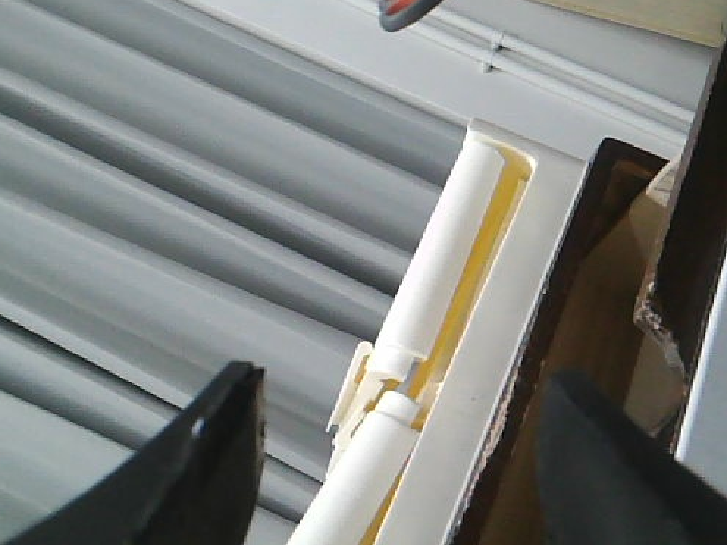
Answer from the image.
Checking: how far is the spot at (77,373) from my camera right now?
Answer: 33.9 in
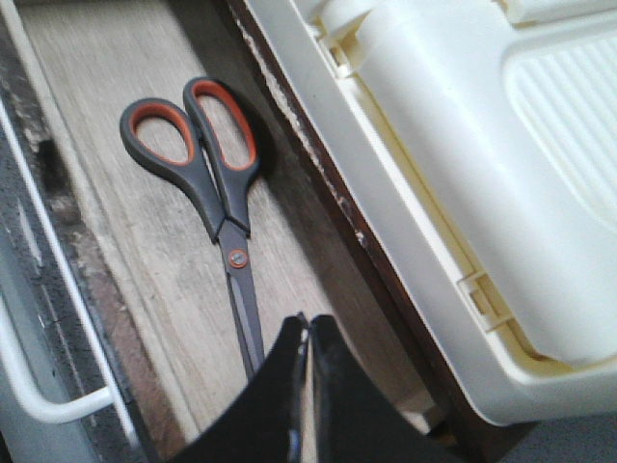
Checking: how far is the spot at (224,134) from my camera right now?
Answer: 11.4 in
